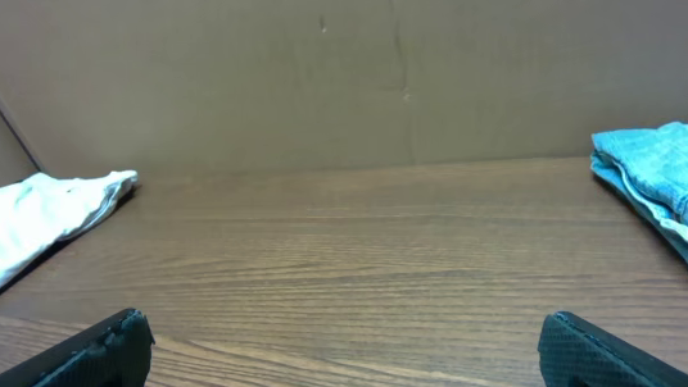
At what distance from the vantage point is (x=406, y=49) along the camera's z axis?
1.822 feet

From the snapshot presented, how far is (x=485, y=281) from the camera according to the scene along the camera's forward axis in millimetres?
381

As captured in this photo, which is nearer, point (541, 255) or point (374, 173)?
point (541, 255)

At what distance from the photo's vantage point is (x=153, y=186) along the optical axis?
77.6 cm

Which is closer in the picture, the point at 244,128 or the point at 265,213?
the point at 265,213

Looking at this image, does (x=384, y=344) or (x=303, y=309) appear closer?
(x=384, y=344)

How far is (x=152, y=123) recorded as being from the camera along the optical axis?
2.460 feet

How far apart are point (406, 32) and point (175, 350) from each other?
45.6cm

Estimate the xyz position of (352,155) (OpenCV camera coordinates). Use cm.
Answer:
(1.3, -6.1, 66.6)

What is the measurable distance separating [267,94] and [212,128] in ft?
0.44

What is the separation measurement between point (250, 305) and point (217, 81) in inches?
15.73

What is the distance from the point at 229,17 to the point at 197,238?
32.3cm

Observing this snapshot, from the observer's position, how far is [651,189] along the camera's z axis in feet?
1.26

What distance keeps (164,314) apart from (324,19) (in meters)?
0.42

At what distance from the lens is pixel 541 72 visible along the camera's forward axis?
0.53 m

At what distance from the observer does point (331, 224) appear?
1.722 ft

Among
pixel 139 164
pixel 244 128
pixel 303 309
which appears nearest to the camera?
pixel 303 309

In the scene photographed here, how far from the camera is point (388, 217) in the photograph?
518 mm

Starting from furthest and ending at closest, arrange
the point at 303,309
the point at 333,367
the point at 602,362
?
the point at 303,309
the point at 333,367
the point at 602,362

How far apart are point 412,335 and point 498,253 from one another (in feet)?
0.44

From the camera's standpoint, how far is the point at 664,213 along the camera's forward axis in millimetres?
365

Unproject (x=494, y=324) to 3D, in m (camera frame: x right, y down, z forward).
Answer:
(0.121, 0.105, 0.336)

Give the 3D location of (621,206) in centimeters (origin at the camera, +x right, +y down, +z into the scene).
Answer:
(29.7, 1.4, 44.2)
